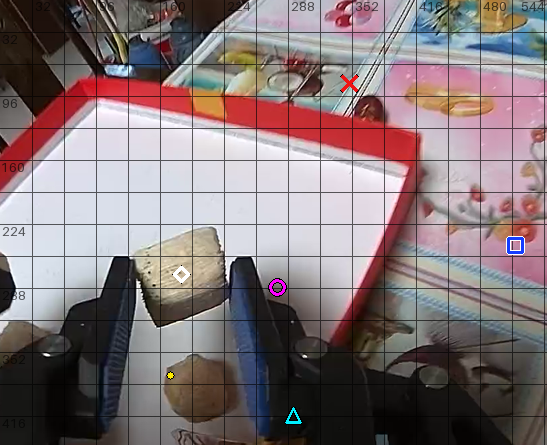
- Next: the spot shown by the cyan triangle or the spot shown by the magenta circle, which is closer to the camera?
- the spot shown by the cyan triangle
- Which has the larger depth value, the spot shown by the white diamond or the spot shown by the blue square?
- the spot shown by the blue square
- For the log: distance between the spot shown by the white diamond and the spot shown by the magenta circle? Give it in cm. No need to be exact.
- 7 cm
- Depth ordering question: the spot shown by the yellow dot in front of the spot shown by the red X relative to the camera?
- yes
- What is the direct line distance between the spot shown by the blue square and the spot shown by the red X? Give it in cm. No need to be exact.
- 15 cm
